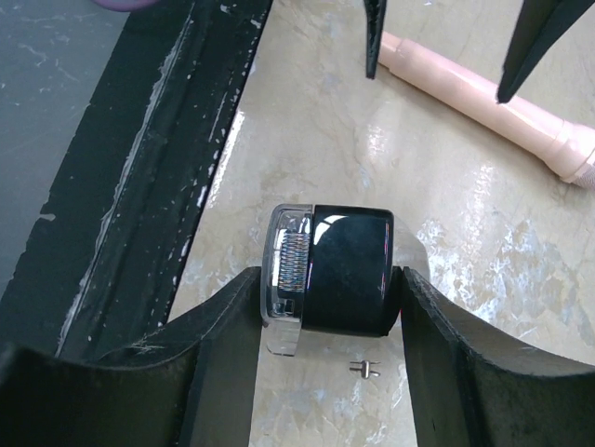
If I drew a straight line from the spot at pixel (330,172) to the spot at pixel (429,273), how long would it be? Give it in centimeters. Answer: 11.6
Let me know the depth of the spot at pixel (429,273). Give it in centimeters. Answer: 31.6
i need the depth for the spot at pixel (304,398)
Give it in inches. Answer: 11.7
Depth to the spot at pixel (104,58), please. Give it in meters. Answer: 0.353
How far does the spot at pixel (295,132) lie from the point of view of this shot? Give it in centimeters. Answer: 34.9
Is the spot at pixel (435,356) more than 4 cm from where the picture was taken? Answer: yes
